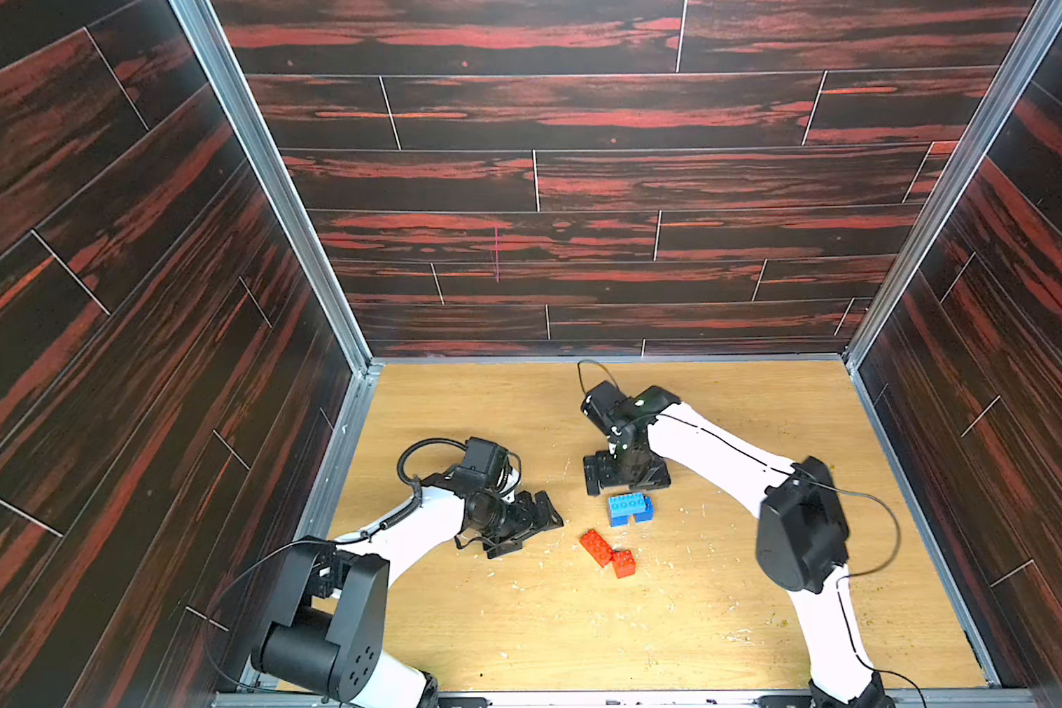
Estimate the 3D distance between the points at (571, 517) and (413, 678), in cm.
40.3
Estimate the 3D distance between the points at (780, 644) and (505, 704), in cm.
44.4
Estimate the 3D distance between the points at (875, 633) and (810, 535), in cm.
43.1
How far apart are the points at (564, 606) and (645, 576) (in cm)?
15.1
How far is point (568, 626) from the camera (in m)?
0.853
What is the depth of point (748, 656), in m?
0.819
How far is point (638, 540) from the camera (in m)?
0.942
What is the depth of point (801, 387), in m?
1.174
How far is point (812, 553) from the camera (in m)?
0.551
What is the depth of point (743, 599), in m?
0.875
